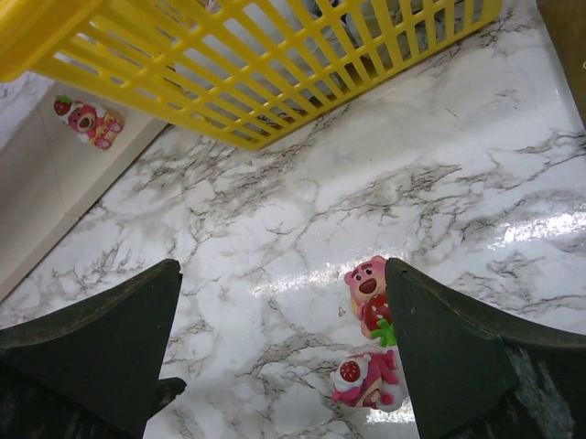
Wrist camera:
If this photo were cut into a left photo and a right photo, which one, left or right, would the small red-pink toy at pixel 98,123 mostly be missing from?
right
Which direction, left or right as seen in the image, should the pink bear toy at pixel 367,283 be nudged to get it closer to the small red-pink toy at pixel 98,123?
left
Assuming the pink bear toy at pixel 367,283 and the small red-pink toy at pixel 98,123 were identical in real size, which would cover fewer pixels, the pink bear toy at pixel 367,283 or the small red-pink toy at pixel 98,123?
the small red-pink toy
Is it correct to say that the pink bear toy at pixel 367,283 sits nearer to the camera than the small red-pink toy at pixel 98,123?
yes
